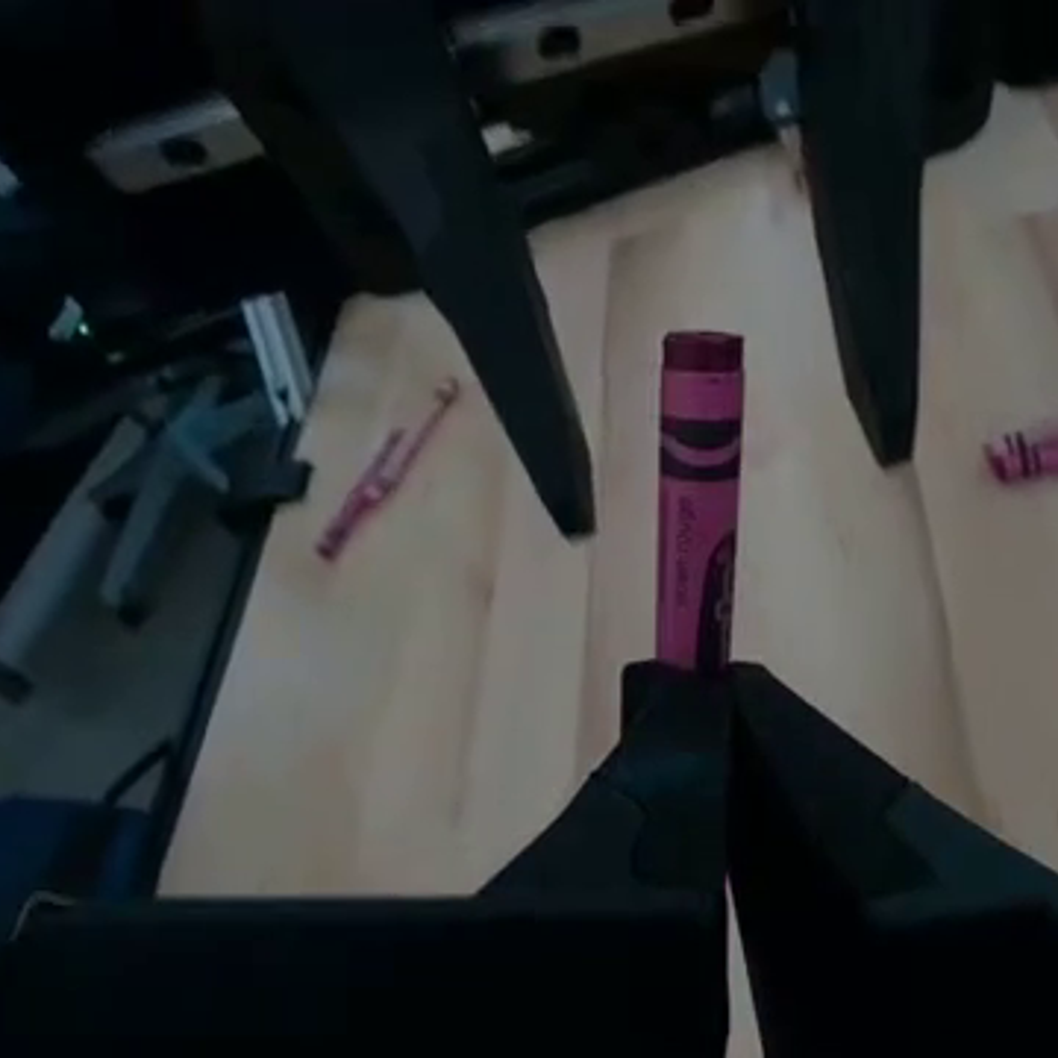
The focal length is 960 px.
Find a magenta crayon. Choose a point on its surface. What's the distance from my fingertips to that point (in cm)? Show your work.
Where the fingertips would meet: at (728, 699), depth ≈ 10.9 cm
Magenta crayon: at (700, 501), depth ≈ 9.8 cm
Forward = object depth - fingertip depth = 9.8 - 10.9 = -1.1 cm
Right of the fingertips ≈ -0.4 cm
Down from the fingertips ≈ -2.2 cm
Distance = √(forward² + right² + down²) = √((-1.1)² + (-0.4)² + (-2.2)²) = 2.5 cm
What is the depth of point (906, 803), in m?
0.071
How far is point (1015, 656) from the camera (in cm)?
31.0
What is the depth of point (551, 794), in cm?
35.1
